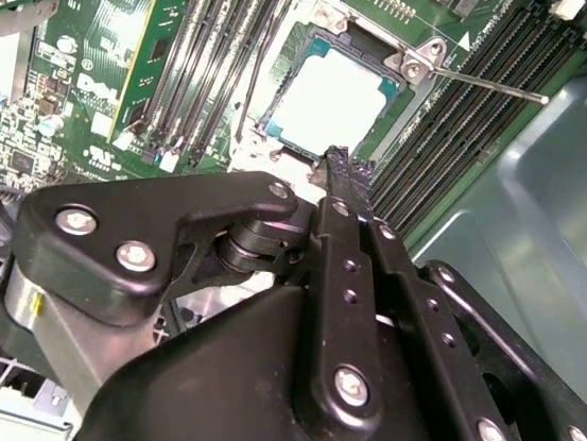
1. How far away does the cpu at (333, 105) sit from the point where this was shot?
19.7 cm
2. How far is the cpu at (333, 105) located from the spot at pixel (460, 360)?
14.4 cm
3. How do the spot at pixel (528, 286) and the spot at pixel (460, 180) compare, which is closer to the camera?
the spot at pixel (528, 286)
4. Depth estimate for the spot at pixel (93, 105), please.
21.3 cm
5. Of the two, the spot at pixel (460, 360) and the spot at pixel (428, 216), which one is farther back?
the spot at pixel (428, 216)
6. please estimate depth for the spot at pixel (217, 337)
6.8 cm
7. What distance separates the spot at pixel (318, 287) from the camera?
8.2 cm
